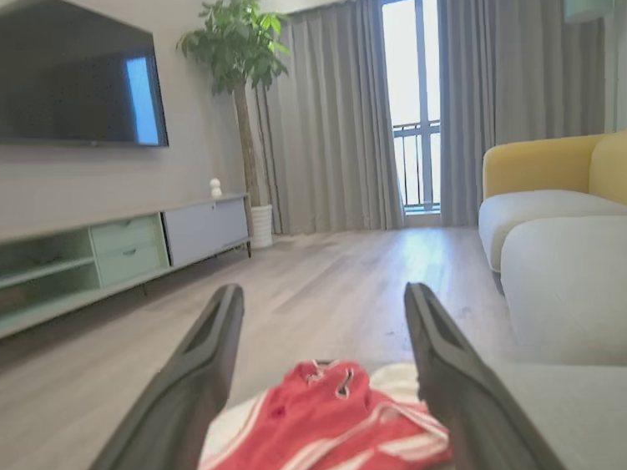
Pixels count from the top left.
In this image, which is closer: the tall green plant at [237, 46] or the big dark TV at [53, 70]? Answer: The big dark TV sits closer.
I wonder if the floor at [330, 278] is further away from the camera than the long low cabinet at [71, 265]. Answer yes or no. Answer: yes
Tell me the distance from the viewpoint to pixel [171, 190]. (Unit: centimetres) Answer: About 294.0cm from the camera.
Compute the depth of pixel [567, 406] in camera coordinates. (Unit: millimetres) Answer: About 363mm.
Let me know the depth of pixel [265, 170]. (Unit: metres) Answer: Roughly 4.259m from the viewpoint.
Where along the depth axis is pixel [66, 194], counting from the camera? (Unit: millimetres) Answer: Maybe 2181mm.
